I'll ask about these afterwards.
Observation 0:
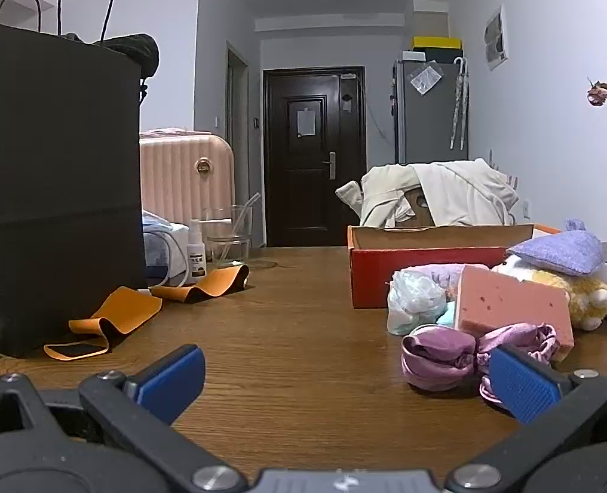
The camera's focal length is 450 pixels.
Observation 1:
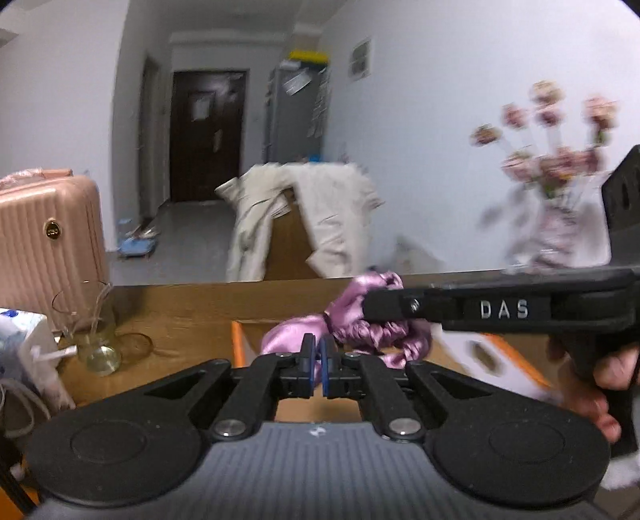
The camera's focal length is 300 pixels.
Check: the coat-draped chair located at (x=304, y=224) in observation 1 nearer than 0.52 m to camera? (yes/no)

no

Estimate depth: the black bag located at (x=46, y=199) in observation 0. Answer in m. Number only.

0.404

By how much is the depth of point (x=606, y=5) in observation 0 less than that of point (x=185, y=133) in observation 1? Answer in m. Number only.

2.738

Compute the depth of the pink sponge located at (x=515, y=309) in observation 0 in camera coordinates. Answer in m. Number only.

0.329

